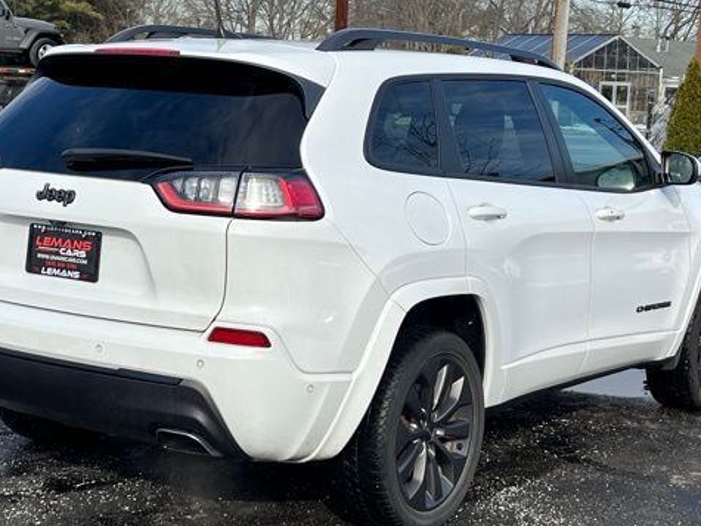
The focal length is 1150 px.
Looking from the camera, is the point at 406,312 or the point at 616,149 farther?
the point at 616,149

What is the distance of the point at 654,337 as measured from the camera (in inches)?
223

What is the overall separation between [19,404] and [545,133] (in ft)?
8.22

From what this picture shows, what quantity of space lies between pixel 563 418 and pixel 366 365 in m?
2.51

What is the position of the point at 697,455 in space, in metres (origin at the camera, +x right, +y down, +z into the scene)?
(1.64, 0.91, 5.48)

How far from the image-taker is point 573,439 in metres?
5.65

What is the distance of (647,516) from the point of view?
4.58 meters

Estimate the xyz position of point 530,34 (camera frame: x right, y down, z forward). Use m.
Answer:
(9.37, -11.87, 60.05)

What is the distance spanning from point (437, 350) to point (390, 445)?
402 millimetres

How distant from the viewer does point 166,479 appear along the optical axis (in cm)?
473

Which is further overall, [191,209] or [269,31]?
[269,31]

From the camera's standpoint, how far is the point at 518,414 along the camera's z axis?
20.0 feet

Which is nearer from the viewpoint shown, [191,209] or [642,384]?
[191,209]

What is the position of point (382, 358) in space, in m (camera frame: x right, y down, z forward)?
(0.11, 0.32, 3.88)

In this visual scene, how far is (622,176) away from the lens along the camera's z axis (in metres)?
5.48

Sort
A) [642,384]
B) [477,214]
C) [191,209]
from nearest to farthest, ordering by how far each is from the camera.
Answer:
1. [191,209]
2. [477,214]
3. [642,384]

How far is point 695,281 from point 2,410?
11.4 ft

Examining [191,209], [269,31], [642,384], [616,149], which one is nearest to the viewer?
[191,209]

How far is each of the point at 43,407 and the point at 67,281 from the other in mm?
435

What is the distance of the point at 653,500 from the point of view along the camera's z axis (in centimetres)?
478

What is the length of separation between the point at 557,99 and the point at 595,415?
1826 mm

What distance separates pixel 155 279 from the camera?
368 cm

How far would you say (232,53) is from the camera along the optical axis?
396 centimetres
